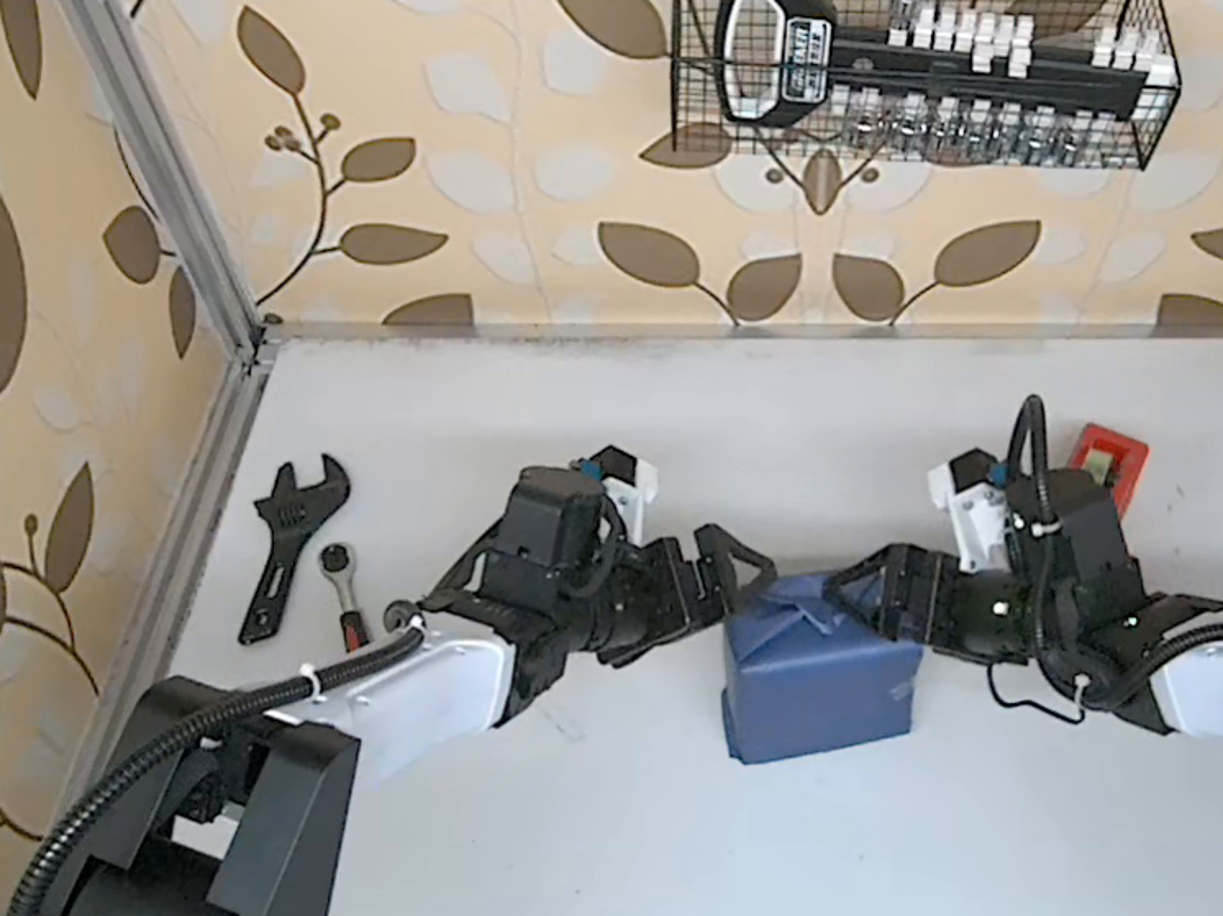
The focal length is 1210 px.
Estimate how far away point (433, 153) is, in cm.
110.2
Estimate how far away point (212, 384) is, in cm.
124.9
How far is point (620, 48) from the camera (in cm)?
101.8
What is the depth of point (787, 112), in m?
0.899
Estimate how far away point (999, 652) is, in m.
0.818
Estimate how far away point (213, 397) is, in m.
1.245
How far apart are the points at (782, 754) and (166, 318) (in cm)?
71.9
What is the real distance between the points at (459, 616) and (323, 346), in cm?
63.4
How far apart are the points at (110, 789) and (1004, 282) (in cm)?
97.1
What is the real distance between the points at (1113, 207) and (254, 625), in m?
0.860
